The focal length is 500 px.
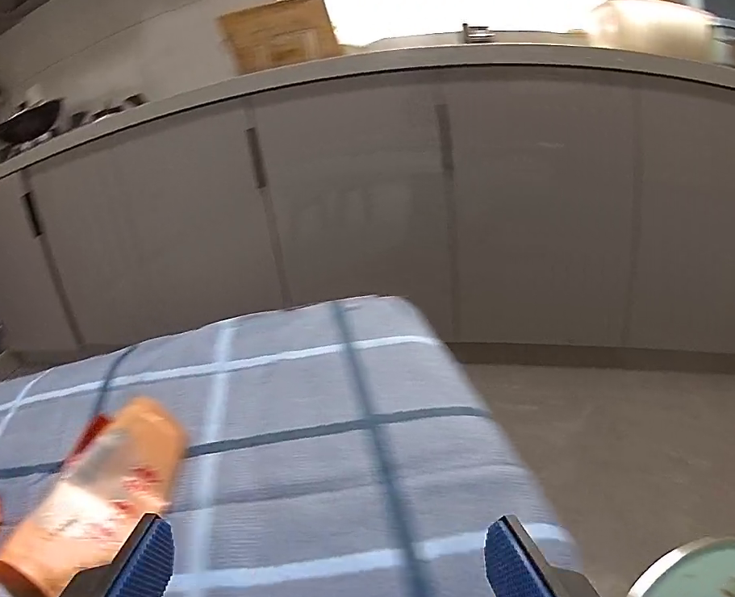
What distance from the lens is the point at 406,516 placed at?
9.15 inches

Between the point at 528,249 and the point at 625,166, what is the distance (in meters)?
0.299

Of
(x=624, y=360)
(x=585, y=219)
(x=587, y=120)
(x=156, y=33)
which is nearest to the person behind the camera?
(x=587, y=120)

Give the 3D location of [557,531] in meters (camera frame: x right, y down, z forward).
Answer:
(0.098, 0.112, 0.217)

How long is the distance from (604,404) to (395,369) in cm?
88.3

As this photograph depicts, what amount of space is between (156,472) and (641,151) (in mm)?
1067

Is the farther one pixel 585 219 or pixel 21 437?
pixel 585 219

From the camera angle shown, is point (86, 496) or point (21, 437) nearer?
point (86, 496)

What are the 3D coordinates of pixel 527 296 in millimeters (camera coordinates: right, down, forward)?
(372, -14, 1127)

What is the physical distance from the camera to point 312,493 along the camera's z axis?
25.4cm

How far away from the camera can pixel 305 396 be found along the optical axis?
1.118ft

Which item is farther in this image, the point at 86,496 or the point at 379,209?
the point at 379,209

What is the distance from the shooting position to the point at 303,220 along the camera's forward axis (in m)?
1.171

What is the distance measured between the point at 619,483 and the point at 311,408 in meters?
0.773

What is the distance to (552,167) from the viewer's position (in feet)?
3.265

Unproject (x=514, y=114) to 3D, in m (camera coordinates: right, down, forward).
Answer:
(0.308, -0.394, 0.969)

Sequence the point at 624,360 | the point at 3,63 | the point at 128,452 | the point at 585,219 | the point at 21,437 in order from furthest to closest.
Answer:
the point at 3,63
the point at 624,360
the point at 585,219
the point at 21,437
the point at 128,452

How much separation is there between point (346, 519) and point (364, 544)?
20 mm

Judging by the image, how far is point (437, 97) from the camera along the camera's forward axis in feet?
3.241

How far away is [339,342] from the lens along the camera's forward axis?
40.8 centimetres

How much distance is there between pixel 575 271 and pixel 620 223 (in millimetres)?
155

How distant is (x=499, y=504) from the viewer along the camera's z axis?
0.233 meters

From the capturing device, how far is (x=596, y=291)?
3.543 ft
